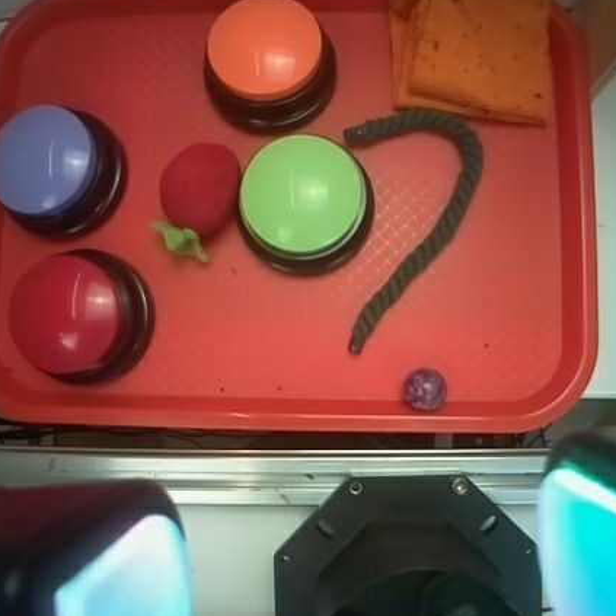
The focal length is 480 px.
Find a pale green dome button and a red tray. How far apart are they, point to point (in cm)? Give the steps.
Pale green dome button: pixel (303, 197), depth ≈ 28.1 cm
Red tray: pixel (535, 318), depth ≈ 31.7 cm
Offset across the image ≈ 16.4 cm
Depth offset = 31.7 - 28.1 = 3.6 cm
Distance = √(offset across the image² + depth offset²) = √(16.4² + 3.6²) = 16.8 cm
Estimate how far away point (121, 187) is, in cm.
31.1
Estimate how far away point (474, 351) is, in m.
0.314
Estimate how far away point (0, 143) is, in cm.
28.6
